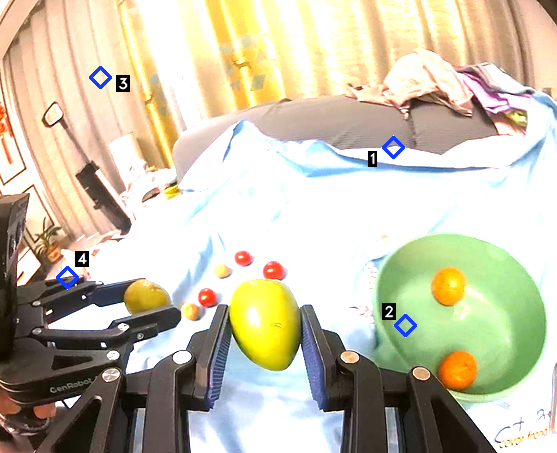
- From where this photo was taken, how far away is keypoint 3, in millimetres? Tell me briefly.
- 969 millimeters or so.
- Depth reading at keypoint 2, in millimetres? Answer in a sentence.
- Its depth is about 237 millimeters.
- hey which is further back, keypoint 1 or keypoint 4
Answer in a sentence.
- The farther one is keypoint 1.
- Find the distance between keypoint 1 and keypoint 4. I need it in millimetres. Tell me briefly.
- Looks like 675 millimeters.
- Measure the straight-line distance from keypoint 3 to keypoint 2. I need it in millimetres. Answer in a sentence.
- They're about 1739 millimeters apart.
